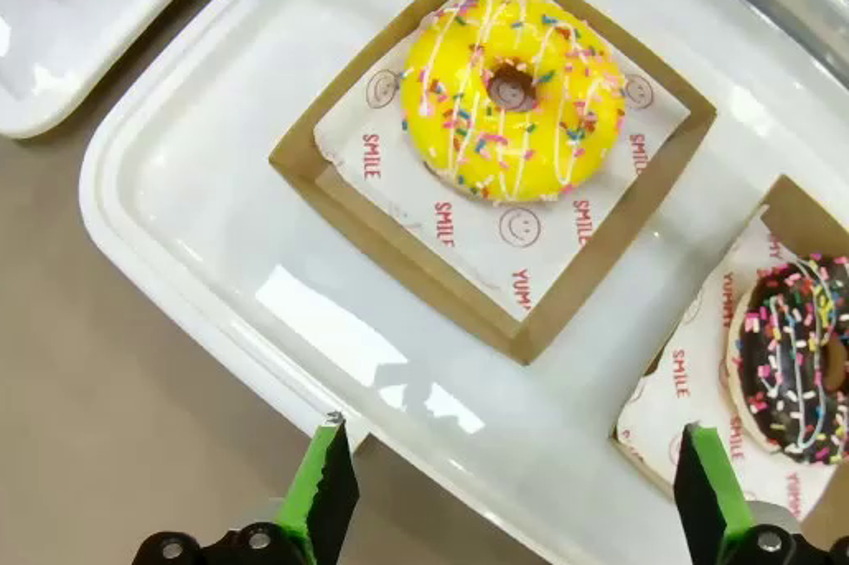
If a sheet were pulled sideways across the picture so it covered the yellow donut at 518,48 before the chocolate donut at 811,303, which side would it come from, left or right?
left
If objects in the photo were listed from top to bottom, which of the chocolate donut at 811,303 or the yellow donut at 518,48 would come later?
the chocolate donut
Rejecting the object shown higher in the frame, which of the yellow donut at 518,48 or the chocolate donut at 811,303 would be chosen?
the chocolate donut
